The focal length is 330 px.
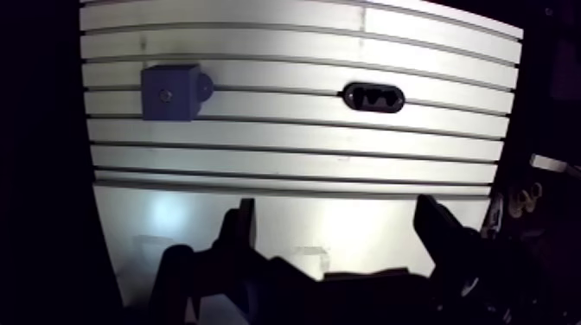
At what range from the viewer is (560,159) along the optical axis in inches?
62.34

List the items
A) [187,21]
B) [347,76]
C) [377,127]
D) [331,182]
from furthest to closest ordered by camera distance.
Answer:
1. [331,182]
2. [377,127]
3. [347,76]
4. [187,21]

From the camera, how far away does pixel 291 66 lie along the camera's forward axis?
0.498 m

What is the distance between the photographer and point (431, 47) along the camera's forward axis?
48.8 centimetres

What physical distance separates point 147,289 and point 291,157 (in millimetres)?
437

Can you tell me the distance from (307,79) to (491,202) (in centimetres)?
46.8

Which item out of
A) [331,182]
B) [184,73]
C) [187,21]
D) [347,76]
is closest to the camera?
[184,73]

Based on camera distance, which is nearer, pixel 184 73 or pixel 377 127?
pixel 184 73

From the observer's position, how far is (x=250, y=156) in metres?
0.556

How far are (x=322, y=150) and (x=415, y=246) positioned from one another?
0.953ft

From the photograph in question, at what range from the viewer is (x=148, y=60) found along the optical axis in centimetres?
48.8

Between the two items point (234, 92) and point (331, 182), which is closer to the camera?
point (234, 92)

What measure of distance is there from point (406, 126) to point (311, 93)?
0.176 meters

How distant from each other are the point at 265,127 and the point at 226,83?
0.095 m

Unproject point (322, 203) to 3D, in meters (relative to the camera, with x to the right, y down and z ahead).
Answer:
(0.078, 0.067, 0.583)

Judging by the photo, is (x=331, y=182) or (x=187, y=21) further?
(x=331, y=182)

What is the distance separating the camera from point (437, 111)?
0.528 meters

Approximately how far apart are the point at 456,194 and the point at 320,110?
32.9 cm

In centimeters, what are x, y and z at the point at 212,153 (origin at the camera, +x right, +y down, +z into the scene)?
(-11.0, -2.1, 55.3)

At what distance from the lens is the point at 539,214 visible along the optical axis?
177.5 centimetres

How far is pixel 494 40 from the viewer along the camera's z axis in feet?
1.550

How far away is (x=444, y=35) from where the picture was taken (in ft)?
1.553

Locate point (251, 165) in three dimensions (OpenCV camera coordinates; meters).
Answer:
(-0.045, -0.001, 0.562)
